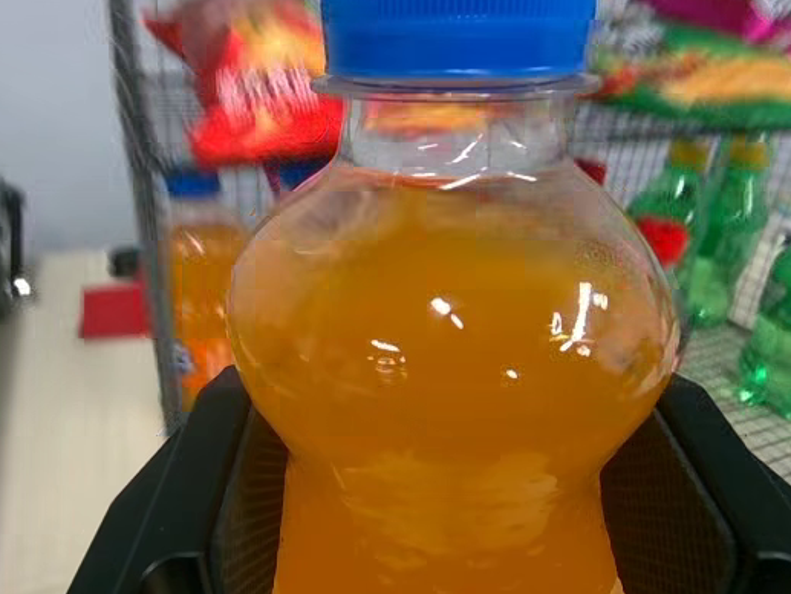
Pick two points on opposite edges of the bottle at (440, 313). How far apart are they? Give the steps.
Physical size ≈ 5.3 cm
Endpoints: (230, 313), (672, 313)
Size in pixels = 672 − 230 = 442 px
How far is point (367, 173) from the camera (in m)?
0.071
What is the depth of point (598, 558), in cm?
8.5
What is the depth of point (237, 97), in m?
0.189
